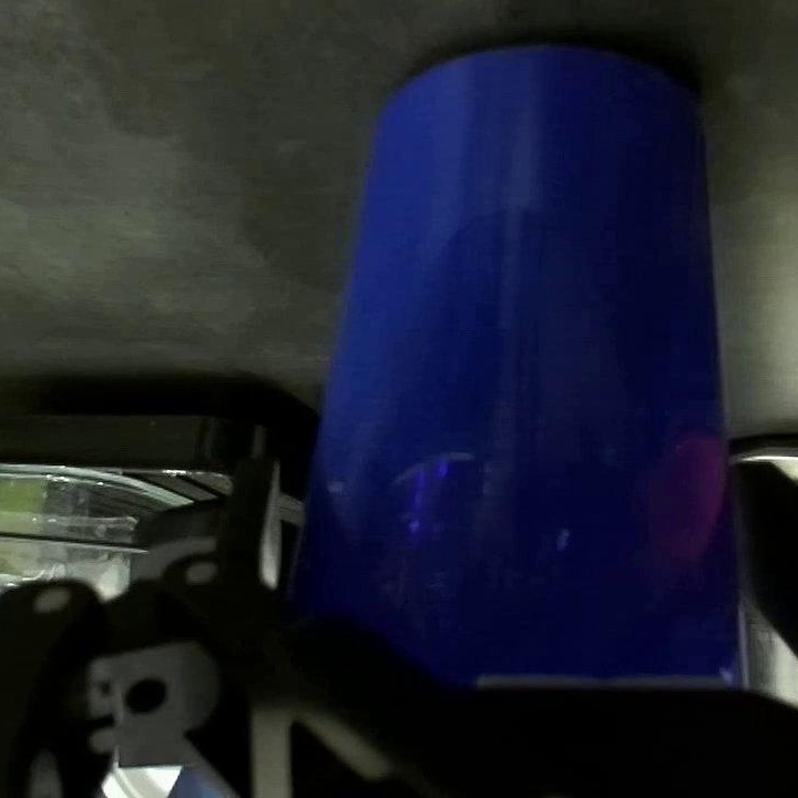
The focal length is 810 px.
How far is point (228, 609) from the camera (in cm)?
10.6
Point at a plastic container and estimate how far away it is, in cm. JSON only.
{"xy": [63, 513], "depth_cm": 34.9}
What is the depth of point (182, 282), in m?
0.260
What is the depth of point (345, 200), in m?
0.202
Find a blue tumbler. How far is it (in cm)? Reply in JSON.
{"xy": [521, 533], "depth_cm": 11.2}
